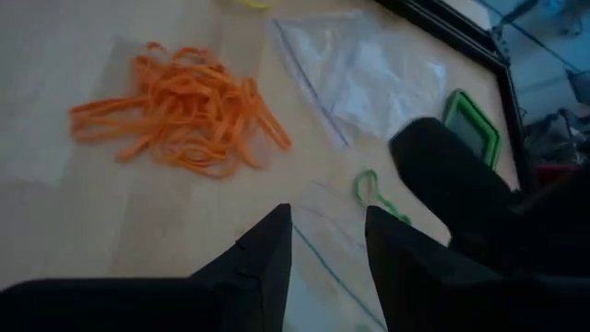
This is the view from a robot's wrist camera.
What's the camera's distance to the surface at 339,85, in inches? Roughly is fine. 14 inches
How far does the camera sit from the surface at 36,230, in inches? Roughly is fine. 7 inches
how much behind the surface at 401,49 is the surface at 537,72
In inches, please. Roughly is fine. 95 inches
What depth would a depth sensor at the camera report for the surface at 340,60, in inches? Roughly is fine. 15 inches
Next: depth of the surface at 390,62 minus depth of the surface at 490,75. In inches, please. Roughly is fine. -6 inches
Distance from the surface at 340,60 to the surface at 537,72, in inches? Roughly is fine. 136 inches
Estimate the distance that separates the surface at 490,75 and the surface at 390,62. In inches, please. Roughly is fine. 11 inches
